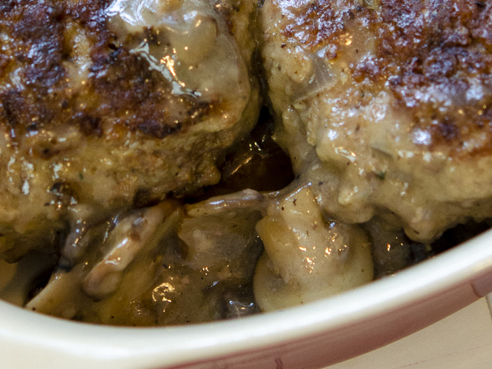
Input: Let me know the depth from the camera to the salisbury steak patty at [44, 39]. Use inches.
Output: 11.6
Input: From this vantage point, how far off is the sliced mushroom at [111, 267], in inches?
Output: 11.6
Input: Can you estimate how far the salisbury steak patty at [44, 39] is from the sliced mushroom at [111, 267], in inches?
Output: 1.7
